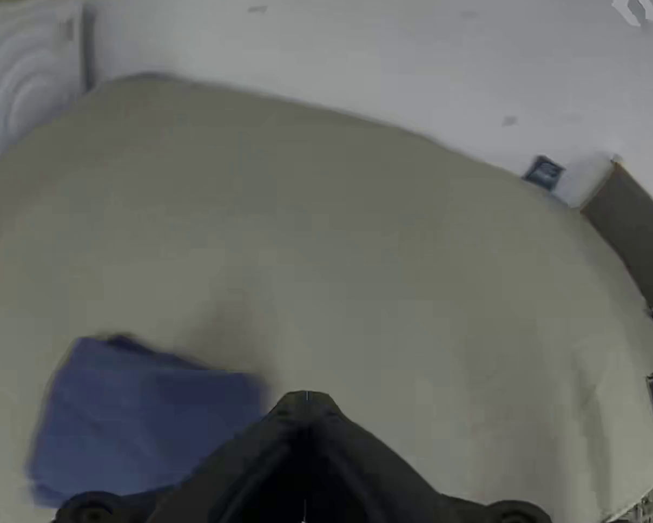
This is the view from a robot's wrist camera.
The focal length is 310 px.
Give the depth of pixel x=455, y=80 relative to the camera.
approx. 34.6 inches
How distant is pixel x=236, y=28 from pixel x=455, y=80?
approx. 29.4 inches
Where along the depth axis is pixel x=417, y=225, counting from the camera?
approx. 23.1 inches
